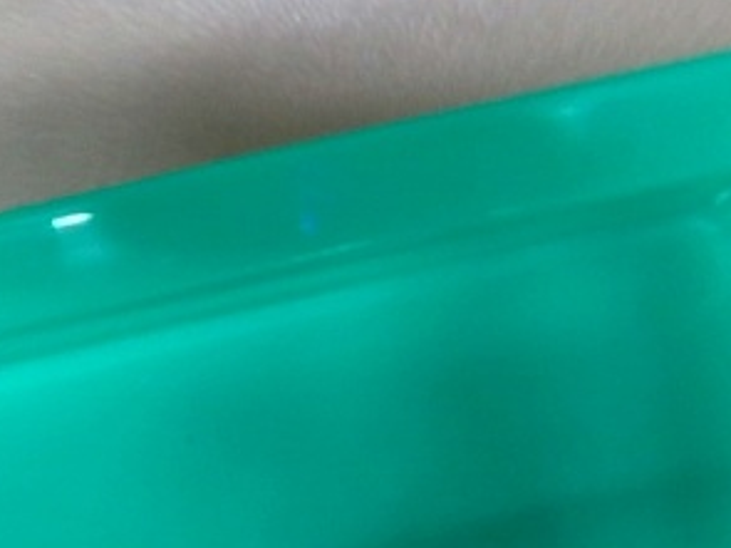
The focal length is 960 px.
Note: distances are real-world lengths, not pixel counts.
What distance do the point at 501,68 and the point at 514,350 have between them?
4.4 centimetres

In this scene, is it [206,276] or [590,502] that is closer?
[206,276]

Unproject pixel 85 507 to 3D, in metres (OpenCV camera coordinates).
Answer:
(-0.048, 0.040, 0.161)

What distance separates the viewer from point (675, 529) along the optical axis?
16.5cm

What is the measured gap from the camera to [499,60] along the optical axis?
14.8 centimetres

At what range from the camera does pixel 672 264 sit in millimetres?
153

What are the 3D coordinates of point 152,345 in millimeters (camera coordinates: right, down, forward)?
(-34, 12, 154)

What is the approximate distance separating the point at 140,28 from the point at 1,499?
0.080 metres

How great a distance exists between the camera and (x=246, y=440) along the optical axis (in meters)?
0.159

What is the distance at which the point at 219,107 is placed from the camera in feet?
0.490

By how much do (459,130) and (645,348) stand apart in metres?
0.052

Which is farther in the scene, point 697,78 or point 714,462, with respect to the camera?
point 714,462

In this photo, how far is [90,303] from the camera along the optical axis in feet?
0.450

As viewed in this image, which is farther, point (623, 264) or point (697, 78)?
point (623, 264)

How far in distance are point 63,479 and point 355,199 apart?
71 millimetres

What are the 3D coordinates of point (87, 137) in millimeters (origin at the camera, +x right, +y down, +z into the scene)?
(-42, -20, 150)

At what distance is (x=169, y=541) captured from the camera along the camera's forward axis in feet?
0.535

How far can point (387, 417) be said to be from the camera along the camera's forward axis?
159 mm

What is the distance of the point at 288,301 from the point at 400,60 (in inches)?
1.57

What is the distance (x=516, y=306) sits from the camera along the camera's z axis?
154 millimetres

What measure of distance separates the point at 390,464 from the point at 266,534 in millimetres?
25
